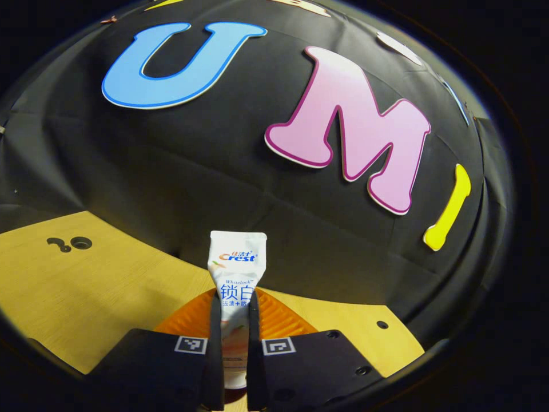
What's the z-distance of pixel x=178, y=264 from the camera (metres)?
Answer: 0.325 m
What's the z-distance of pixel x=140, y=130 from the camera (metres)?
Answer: 0.233 m
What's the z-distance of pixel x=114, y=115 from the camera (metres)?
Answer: 0.208 m
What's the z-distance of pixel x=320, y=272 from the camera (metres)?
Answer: 0.354 m
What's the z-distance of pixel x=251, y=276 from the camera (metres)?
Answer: 0.127 m
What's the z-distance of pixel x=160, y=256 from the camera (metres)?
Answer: 0.319 m
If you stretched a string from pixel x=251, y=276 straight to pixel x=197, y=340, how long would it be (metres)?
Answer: 0.073 m
